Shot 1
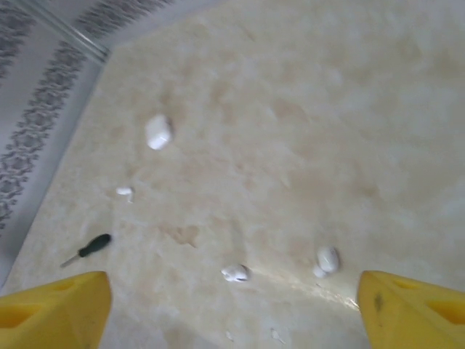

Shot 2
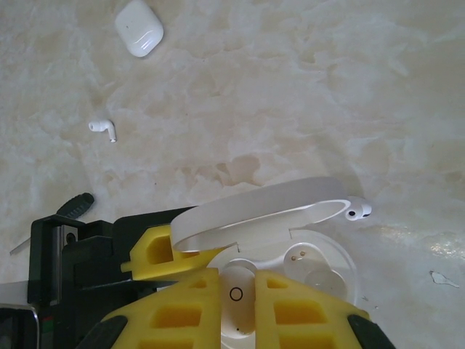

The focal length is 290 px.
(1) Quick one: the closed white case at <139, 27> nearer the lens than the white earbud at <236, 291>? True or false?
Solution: false
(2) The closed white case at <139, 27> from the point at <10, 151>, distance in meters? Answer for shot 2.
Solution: 0.251 m
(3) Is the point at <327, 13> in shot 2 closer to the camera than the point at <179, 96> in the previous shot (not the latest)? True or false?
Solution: true
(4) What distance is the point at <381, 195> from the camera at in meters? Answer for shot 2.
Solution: 0.203 m
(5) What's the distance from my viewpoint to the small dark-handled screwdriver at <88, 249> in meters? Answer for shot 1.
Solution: 0.463 m
